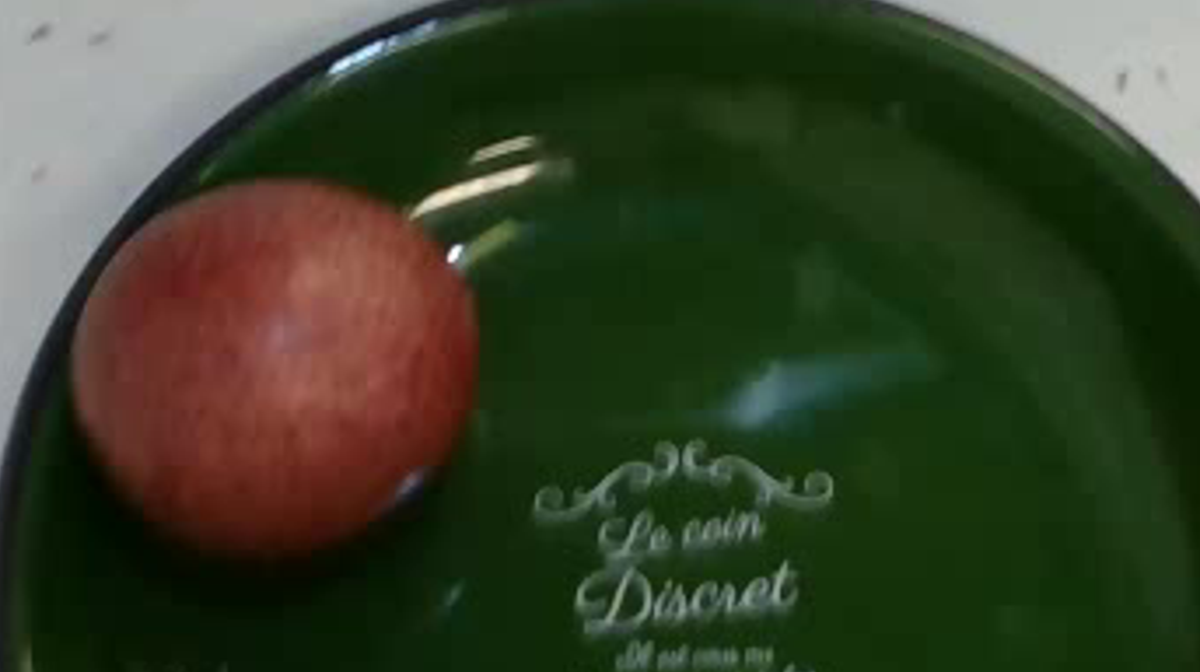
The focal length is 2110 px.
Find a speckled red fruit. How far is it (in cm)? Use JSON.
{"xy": [278, 337], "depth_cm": 33.0}
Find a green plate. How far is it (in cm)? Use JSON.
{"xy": [897, 439], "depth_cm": 38.8}
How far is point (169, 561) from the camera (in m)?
0.37
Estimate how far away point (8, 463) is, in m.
0.35
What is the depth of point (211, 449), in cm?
33.3
